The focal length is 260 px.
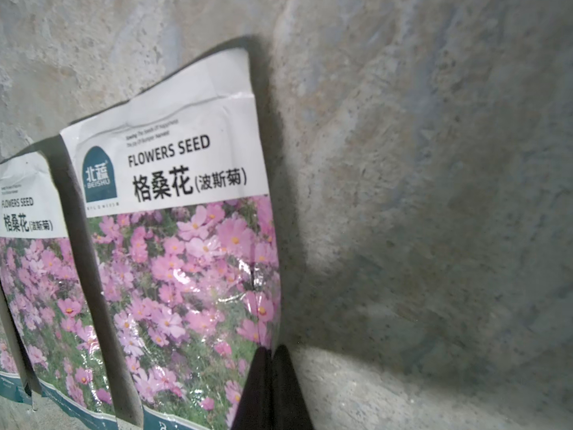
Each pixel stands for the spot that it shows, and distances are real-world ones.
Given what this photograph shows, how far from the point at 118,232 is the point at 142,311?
37mm

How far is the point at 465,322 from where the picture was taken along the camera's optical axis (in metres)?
0.085

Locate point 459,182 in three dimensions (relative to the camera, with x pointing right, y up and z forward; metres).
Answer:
(0.047, 0.008, 0.077)

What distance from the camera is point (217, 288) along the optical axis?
0.338 ft

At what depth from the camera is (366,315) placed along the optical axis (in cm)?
9.4

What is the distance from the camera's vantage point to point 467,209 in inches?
3.05

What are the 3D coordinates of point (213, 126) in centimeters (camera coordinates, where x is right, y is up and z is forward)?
(-2.5, 2.9, 9.0)

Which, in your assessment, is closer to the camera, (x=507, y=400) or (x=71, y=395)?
(x=507, y=400)

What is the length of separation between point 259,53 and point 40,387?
0.296m

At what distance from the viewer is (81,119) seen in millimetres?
122

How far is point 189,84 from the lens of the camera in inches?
3.60

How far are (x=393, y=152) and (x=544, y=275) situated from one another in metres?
0.048

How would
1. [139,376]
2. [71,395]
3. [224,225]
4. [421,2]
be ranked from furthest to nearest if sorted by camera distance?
[71,395], [139,376], [224,225], [421,2]

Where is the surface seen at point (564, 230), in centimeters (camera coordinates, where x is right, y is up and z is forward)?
(6.9, -0.3, 7.2)

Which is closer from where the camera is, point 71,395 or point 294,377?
point 294,377

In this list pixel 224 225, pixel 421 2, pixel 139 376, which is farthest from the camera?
pixel 139 376

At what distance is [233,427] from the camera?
6.3cm

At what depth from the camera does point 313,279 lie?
0.322 feet

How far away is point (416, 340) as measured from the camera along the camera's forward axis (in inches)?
3.57

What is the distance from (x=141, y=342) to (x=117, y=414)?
8.1 centimetres

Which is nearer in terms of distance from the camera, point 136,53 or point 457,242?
point 457,242

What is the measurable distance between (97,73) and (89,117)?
0.065 feet

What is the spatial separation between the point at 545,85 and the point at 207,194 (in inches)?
3.78
